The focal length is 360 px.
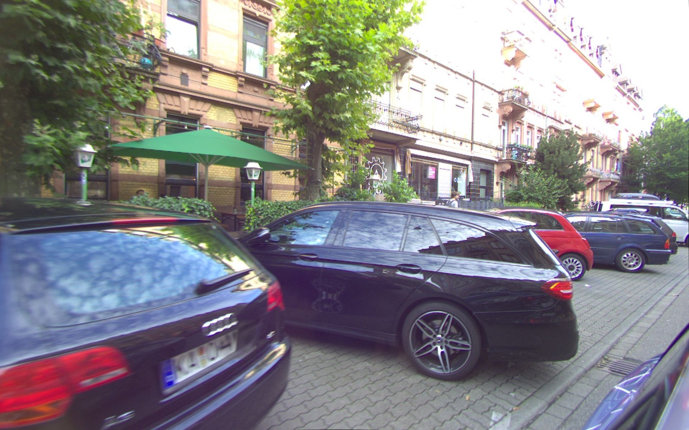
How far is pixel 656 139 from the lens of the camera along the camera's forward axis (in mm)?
39936

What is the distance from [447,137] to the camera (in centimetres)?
1985

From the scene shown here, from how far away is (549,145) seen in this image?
23.3 meters

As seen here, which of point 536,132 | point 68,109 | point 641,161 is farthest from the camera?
point 641,161

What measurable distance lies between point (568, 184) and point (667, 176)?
3656cm

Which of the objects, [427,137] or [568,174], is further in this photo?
[568,174]

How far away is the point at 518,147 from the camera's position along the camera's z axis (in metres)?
23.1

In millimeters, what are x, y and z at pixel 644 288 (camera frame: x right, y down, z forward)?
(5984, 1466, 6996)

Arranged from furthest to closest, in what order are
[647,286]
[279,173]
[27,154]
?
[279,173]
[647,286]
[27,154]

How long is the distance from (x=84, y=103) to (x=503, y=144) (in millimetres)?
23697

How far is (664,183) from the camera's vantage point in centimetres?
4141

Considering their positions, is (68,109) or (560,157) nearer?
(68,109)

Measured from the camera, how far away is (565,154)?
2328 centimetres

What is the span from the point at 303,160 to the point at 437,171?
1203cm

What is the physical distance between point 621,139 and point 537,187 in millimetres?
27364

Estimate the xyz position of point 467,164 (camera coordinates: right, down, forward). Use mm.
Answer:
(7611, -2666, 21311)

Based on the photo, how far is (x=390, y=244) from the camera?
4901 mm

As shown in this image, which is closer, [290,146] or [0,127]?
[0,127]

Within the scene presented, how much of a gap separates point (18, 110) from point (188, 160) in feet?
15.2

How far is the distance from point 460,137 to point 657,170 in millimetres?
35053

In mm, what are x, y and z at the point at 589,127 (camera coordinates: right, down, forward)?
(25655, -8264, 36617)

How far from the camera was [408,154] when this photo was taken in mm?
17410

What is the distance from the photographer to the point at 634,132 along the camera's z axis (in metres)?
43.3
